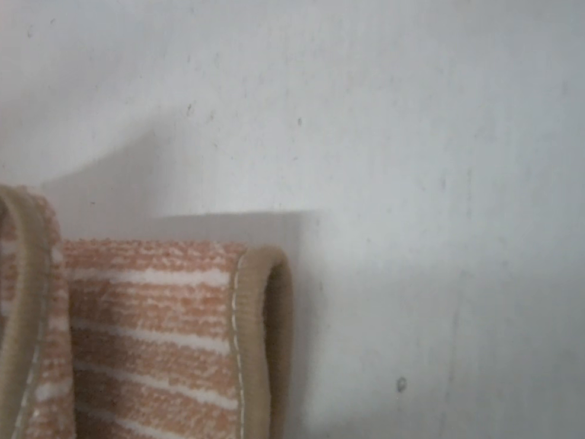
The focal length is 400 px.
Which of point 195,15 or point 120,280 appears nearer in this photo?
point 120,280

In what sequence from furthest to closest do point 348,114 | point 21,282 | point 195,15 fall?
point 195,15 → point 348,114 → point 21,282

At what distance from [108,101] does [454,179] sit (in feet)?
0.349

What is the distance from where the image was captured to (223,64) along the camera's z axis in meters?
0.115

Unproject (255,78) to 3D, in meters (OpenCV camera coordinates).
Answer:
(-0.011, -0.033, 0.110)

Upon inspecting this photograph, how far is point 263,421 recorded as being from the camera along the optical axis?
80 mm

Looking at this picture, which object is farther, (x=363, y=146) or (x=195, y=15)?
(x=195, y=15)

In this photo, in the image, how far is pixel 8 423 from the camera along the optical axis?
71 millimetres

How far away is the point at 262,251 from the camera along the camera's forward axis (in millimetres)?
87

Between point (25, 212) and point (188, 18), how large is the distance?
0.239ft

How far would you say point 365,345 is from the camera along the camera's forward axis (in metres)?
0.089

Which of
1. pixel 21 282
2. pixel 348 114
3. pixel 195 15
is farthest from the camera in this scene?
pixel 195 15

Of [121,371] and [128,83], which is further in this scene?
[128,83]

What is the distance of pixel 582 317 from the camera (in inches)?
3.07

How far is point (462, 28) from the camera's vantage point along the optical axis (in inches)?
3.70

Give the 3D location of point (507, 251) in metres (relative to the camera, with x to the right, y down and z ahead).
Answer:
(0.038, 0.006, 0.083)

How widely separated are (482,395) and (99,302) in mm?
86

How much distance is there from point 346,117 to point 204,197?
0.132 feet

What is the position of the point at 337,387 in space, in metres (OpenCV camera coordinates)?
(0.010, 0.035, 0.089)

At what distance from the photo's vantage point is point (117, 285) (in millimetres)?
92

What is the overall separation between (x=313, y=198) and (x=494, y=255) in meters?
0.037

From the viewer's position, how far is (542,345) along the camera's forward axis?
0.259 feet

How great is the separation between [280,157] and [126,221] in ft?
0.174
